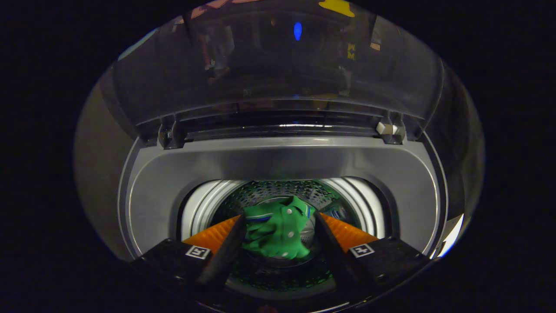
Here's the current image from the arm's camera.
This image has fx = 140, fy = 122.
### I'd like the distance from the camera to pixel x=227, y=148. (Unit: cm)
10.6 centimetres

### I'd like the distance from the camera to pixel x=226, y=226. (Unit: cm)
11.8 centimetres

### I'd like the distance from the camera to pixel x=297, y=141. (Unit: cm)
10.9 centimetres

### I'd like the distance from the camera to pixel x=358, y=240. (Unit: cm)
8.3 centimetres

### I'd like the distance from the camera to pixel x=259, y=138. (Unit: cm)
11.1 centimetres

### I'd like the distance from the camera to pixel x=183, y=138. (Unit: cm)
11.3 centimetres

